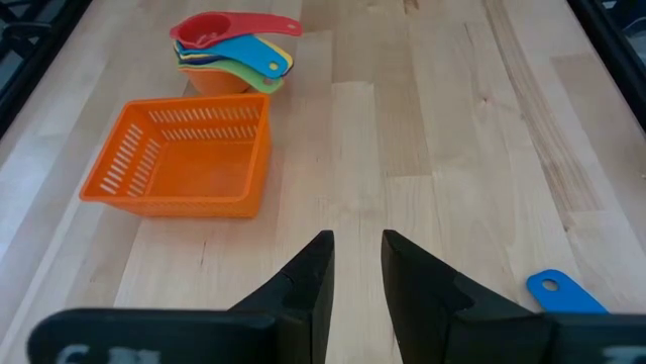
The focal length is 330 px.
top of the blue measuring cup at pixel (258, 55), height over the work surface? about 65 mm
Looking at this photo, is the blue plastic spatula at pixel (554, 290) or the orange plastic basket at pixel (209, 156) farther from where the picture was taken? the orange plastic basket
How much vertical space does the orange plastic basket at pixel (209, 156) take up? about 56 mm
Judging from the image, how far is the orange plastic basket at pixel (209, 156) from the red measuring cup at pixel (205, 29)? about 145 mm
